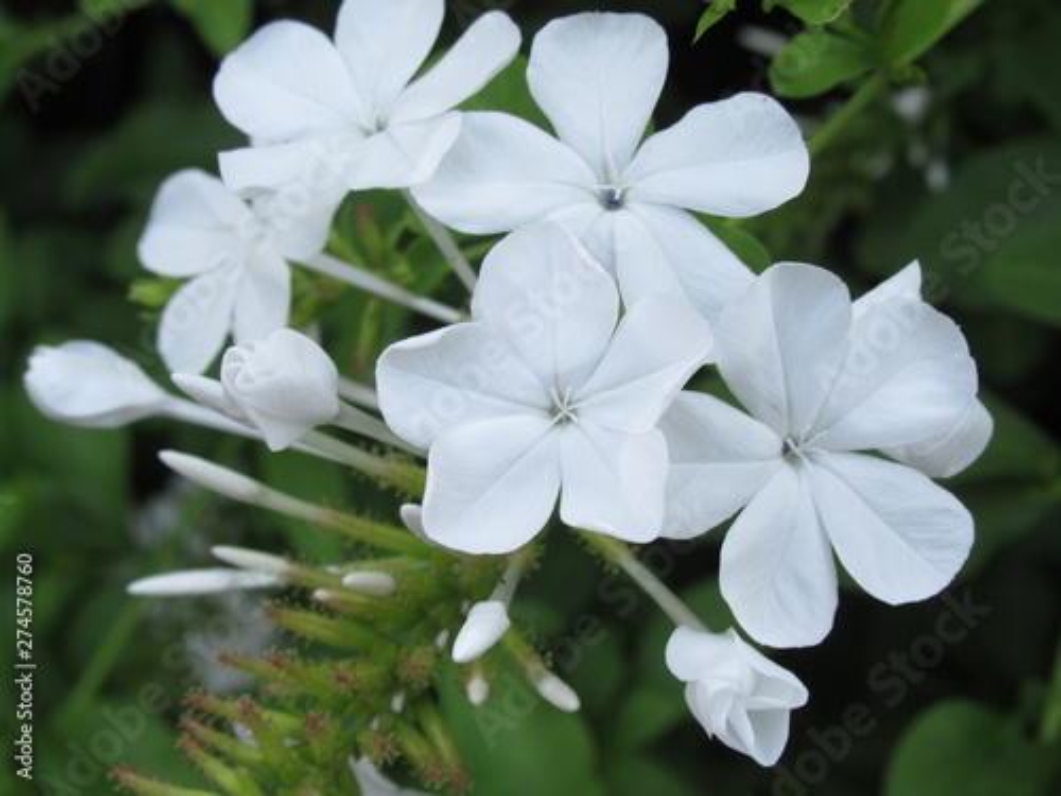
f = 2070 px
<question>How far off is the flower bud at (202, 582) from whoever took this picture in mm? Digits only.</question>
<answer>166</answer>
<question>How far is the flower stalk at (641, 578) from me, looking through this camera in mm? Digits only.</question>
<answer>154</answer>
<question>Of the spot at (83, 257) and the white petal at (503, 177), which one is farther from the camera?</question>
<answer>spot at (83, 257)</answer>
